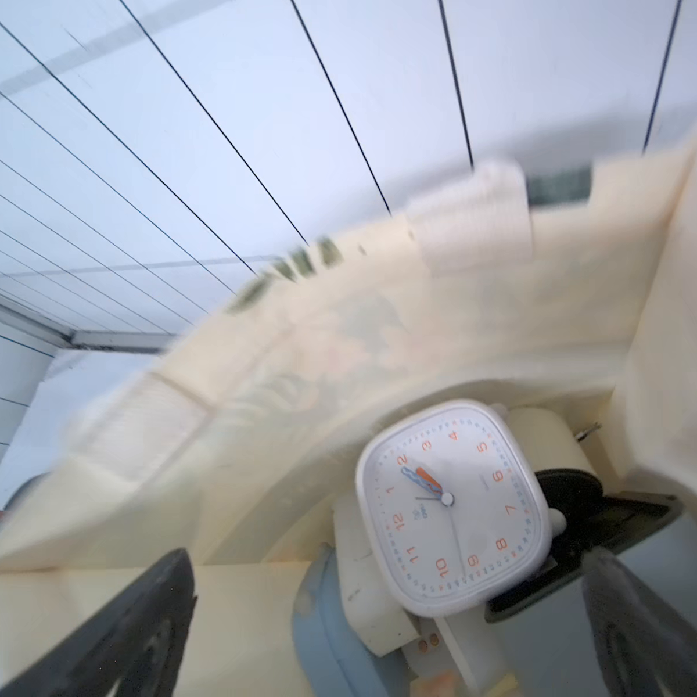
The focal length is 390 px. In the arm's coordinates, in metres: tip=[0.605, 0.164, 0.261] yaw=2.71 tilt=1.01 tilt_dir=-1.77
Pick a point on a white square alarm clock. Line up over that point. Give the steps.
White square alarm clock: at (455, 507)
Where the gripper would land: (461, 575)
Offset right in the picture ~ 0.000 m
Offset up in the picture ~ 0.026 m
Picture right, in the arm's axes = (cos(yaw), sin(yaw)) = (cos(2.71), sin(2.71)) = (-0.908, 0.418)
Picture up, in the arm's axes = (-sin(yaw), cos(yaw)) = (-0.418, -0.908)
Move = offset right * picture right + offset up * picture up = 0.000 * (-0.908, 0.418) + 0.026 * (-0.418, -0.908) = (-0.011, -0.024) m
New position = tip + move = (0.605, 0.164) + (-0.011, -0.024) = (0.594, 0.140) m
Length of the move = sqrt((-0.011)**2 + (-0.024)**2) = 0.026 m
Already lined up (within 0.02 m)? 0.026 >= 0.02, so no
